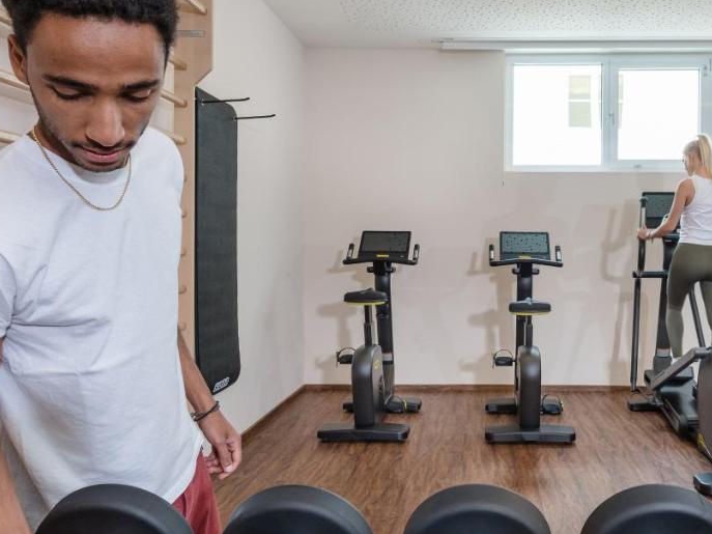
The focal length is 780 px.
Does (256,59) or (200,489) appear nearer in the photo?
(200,489)

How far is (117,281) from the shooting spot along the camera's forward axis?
3.06 ft

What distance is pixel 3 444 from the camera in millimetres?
1029

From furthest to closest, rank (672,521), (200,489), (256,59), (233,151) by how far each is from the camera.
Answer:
(256,59)
(233,151)
(200,489)
(672,521)

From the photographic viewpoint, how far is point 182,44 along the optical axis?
2821 mm

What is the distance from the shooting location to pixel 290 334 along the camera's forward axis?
5.23 metres

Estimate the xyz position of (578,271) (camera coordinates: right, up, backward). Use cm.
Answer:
(155, -3, -530)

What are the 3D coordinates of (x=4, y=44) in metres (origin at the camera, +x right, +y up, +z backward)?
(-0.89, 0.56, -2.17)

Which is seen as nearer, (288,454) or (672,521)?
(672,521)

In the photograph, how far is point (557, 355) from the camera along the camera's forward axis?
5332mm

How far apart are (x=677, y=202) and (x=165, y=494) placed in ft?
12.3

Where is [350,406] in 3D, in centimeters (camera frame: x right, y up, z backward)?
(-3, -88, -489)

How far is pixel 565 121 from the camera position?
546cm

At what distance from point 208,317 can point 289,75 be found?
240 cm

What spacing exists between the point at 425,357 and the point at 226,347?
227 cm

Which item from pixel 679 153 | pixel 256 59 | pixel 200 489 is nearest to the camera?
pixel 200 489

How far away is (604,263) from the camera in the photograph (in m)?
5.27

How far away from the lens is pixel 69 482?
37.8 inches

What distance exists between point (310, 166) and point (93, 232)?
15.6ft

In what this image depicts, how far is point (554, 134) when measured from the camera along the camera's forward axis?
5472 millimetres

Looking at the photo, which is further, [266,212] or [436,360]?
[436,360]

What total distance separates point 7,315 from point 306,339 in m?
4.80

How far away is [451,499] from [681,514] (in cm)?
26
